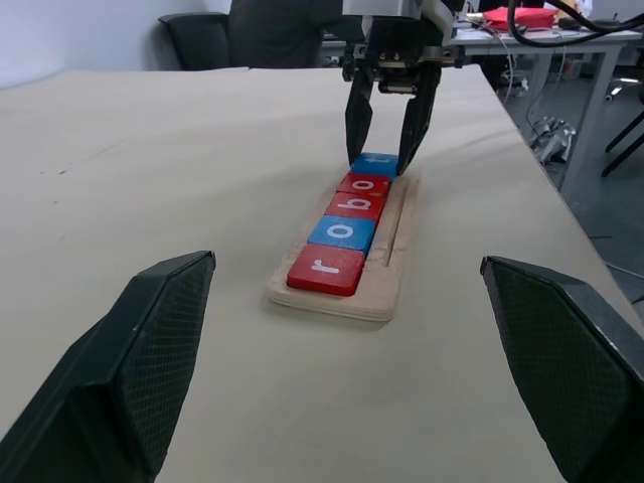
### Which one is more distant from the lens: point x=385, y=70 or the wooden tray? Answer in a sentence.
The farther one is point x=385, y=70.

